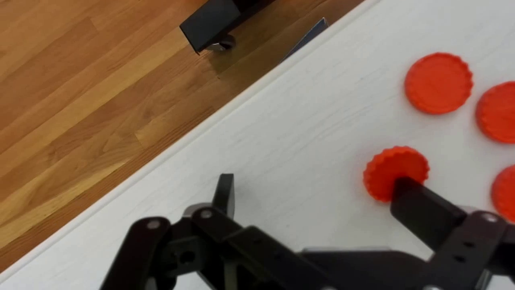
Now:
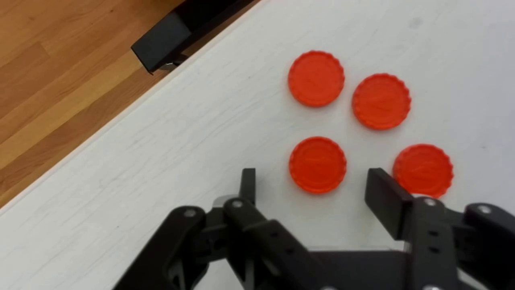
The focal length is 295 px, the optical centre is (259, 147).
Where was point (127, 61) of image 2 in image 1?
[173, 39]
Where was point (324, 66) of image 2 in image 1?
[449, 70]
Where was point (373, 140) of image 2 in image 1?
[497, 154]
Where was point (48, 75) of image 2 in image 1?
[97, 51]
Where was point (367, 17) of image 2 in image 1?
[504, 15]
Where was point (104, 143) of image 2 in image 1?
[205, 141]
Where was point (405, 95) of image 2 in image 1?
out of view
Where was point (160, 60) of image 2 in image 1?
[208, 40]
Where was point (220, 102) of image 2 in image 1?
[328, 104]
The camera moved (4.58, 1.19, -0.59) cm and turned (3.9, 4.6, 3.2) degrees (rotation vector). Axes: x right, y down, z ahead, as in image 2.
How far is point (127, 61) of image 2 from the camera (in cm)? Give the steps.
In image 1: (173, 39)
Lens distortion: small
Corrected for the turn = (173, 39) rotated by (-3.9, -4.6, -3.2) degrees = (143, 64)
Parallax in x = 143 - 127 = 16 px
Pixels from centre = 143 - 259 = -116 px
Depth = (focal length · move right - pixels from centre · move ahead) / parallax = (295 · 4.58 - (-116) · (-0.59)) / 16 = (1351.1 - 68.44) / 16 = 1282.66 / 16 = 80.2 cm
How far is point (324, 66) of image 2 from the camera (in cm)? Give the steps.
In image 1: (449, 70)
Lens distortion: small
Corrected for the turn = (449, 70) rotated by (-3.9, -4.6, -3.2) degrees = (411, 85)
Parallax in x = 411 - 324 = 87 px
Pixels from centre = 411 - 259 = 152 px
Depth = (focal length · move right - pixels from centre · move ahead) / parallax = (295 · 4.58 - 152 · (-0.59)) / 87 = (1351.1 - (-89.68)) / 87 = 1440.78 / 87 = 16.6 cm
